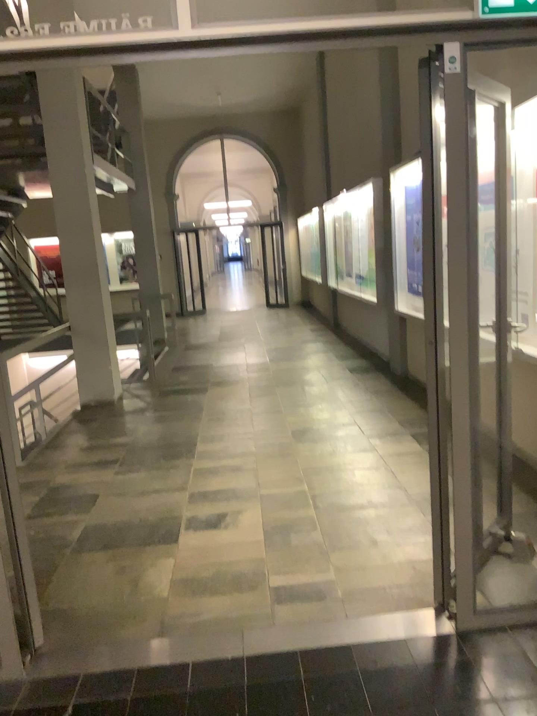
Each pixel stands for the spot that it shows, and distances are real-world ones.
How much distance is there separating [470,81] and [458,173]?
821 millimetres

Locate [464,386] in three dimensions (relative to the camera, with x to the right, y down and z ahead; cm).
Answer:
(73, 13, 221)

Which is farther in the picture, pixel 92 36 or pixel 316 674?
pixel 316 674

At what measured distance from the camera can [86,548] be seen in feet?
10.4

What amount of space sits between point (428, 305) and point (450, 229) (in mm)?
307

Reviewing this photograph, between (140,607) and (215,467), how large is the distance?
161 cm

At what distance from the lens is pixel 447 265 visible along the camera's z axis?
212 centimetres

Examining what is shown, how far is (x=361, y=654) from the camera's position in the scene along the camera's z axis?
2.18 m

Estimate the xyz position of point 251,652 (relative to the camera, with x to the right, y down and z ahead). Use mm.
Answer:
(-58, 1127, 2227)

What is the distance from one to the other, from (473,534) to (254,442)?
7.98 ft

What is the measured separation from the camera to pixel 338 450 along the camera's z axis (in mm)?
4277

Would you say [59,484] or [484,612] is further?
[59,484]

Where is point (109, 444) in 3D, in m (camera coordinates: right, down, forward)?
(-1.25, 0.74, 4.70)

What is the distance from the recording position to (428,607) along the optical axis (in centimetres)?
245

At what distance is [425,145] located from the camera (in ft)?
6.98

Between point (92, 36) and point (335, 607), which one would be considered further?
point (335, 607)

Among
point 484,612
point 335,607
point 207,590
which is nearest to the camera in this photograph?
point 484,612

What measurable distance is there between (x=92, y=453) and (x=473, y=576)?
313cm

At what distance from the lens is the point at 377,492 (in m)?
3.57

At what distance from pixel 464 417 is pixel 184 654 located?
1377 millimetres

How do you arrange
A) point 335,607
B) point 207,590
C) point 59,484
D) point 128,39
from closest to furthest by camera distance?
point 128,39 < point 335,607 < point 207,590 < point 59,484

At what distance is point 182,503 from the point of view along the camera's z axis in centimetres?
362

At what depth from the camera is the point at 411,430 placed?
4637mm
